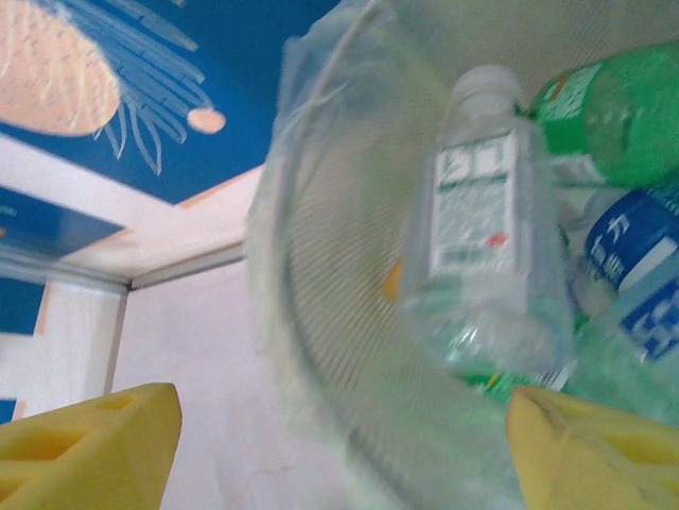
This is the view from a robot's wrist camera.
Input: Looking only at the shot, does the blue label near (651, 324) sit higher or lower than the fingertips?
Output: higher
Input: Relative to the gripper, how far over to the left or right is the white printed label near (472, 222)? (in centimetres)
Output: right: 4.7
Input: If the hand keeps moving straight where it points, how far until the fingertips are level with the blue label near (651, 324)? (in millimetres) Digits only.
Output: 40
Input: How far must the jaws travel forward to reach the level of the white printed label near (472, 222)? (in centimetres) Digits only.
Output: 7.1
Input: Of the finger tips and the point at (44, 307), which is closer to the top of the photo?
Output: the point at (44, 307)
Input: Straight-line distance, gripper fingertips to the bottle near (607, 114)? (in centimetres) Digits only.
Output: 16.5
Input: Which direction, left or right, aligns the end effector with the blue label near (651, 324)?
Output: right
